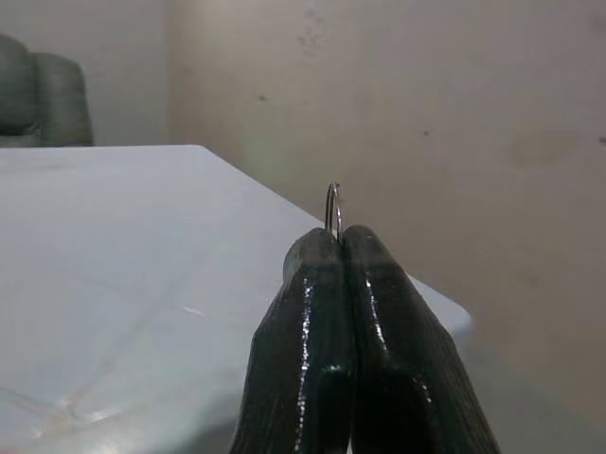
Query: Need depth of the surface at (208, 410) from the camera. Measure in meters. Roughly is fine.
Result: roughly 0.21 m
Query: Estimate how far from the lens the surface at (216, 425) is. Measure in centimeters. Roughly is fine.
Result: roughly 21 cm
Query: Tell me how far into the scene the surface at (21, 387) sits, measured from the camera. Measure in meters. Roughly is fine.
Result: roughly 0.22 m
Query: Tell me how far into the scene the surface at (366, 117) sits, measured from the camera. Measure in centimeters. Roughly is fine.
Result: roughly 80 cm
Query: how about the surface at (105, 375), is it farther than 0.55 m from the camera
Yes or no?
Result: no
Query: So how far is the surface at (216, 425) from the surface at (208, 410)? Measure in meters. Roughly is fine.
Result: roughly 0.01 m
